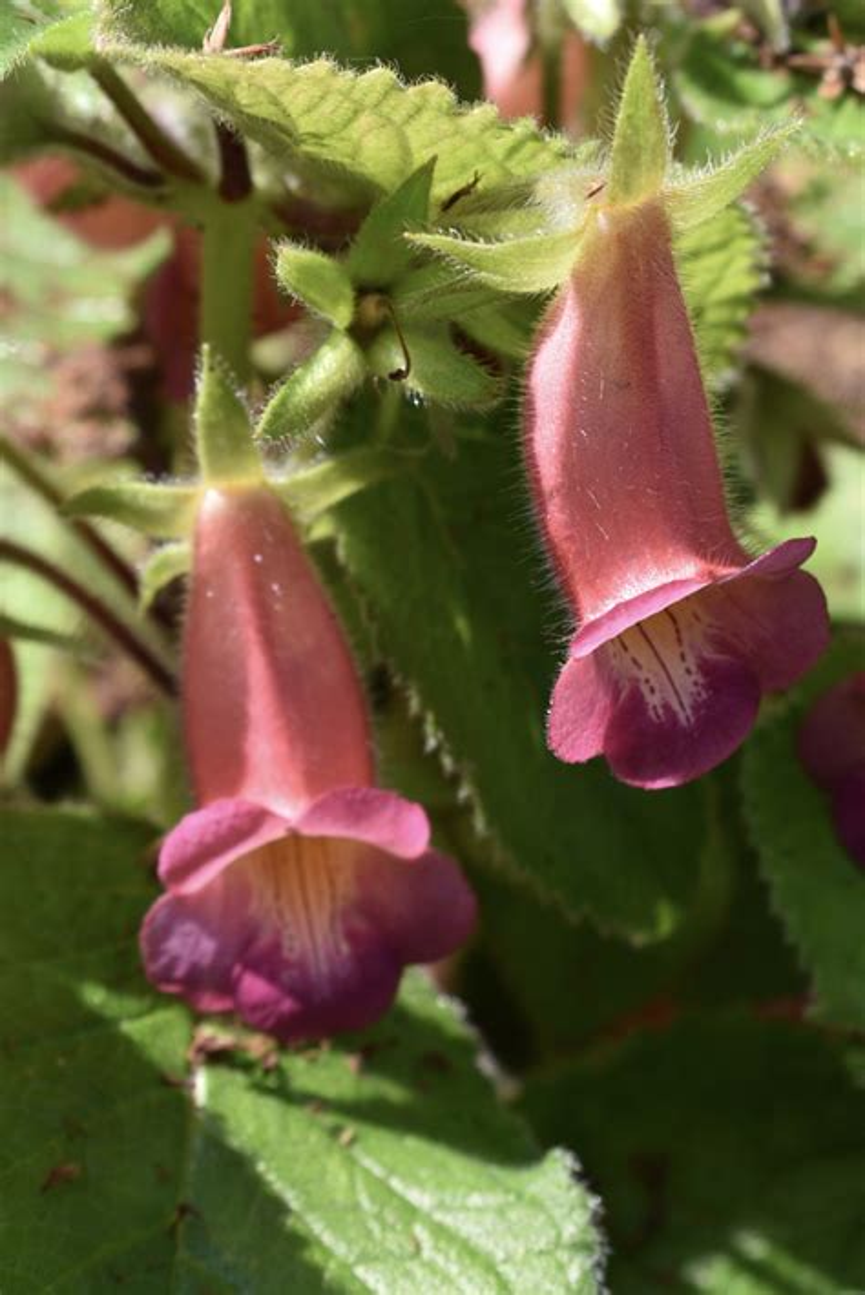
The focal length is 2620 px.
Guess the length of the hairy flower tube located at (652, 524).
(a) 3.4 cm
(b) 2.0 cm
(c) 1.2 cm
a

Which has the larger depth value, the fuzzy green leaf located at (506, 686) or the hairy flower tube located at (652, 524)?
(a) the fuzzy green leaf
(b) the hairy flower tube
a

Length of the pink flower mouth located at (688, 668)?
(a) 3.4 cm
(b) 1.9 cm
b

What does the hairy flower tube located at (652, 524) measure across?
1.6 cm.

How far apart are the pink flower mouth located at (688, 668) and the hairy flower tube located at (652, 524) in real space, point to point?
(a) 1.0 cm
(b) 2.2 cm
a

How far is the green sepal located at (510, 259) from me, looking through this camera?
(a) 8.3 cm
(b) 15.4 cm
b

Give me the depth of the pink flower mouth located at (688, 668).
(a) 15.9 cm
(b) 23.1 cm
a

